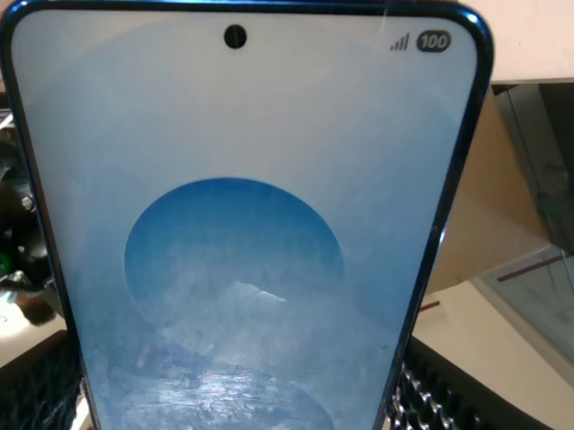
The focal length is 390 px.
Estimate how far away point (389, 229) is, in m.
0.076
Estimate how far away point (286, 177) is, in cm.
7.3
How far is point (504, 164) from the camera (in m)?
0.857
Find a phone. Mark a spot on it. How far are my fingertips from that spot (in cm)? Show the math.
Where the fingertips would meet: at (234, 352), depth: about 9.5 cm
Phone: at (244, 129), depth: about 6.9 cm
Forward = object depth - fingertip depth = 6.9 - 9.5 = -2.6 cm
Right of the fingertips: about 0.2 cm
Down from the fingertips: about -4.9 cm
Straight-line distance = sqrt(forward^2 + right^2 + down^2) = sqrt((-2.6)^2 + 0.2^2 + (-4.9)^2) = 5.6 cm
